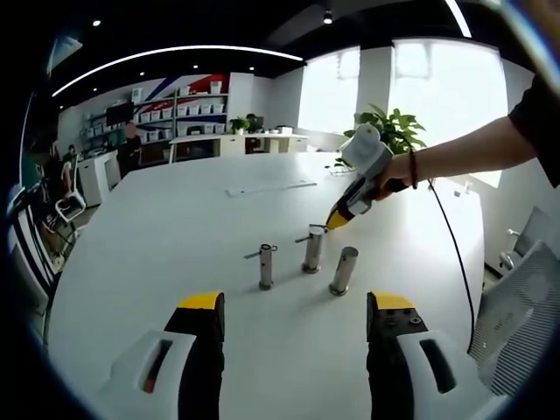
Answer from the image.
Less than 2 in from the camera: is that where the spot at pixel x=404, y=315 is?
No
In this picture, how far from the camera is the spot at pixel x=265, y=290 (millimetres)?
217 mm or so.
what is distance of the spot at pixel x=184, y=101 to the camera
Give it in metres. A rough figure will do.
Around 3.69 m.
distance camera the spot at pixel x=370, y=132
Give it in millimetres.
I'd say 237 mm.
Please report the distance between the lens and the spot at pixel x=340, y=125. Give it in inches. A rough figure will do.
About 125 in from the camera.
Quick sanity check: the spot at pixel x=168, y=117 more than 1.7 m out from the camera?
Yes
